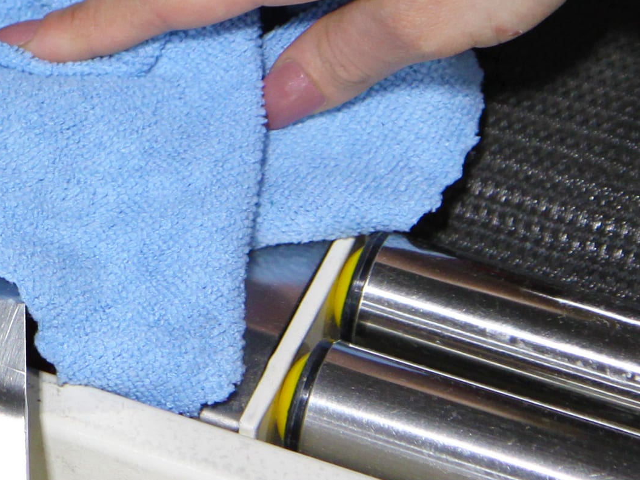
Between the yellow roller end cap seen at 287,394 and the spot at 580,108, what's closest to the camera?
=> yellow roller end cap seen at 287,394
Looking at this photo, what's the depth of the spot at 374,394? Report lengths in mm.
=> 463
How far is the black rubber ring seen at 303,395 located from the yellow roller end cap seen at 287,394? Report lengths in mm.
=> 8
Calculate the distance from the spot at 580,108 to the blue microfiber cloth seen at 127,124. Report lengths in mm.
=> 172
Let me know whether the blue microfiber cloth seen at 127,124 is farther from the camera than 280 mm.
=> yes
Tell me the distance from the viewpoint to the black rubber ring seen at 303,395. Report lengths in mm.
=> 466
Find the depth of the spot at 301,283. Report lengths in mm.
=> 501
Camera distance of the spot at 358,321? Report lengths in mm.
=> 493
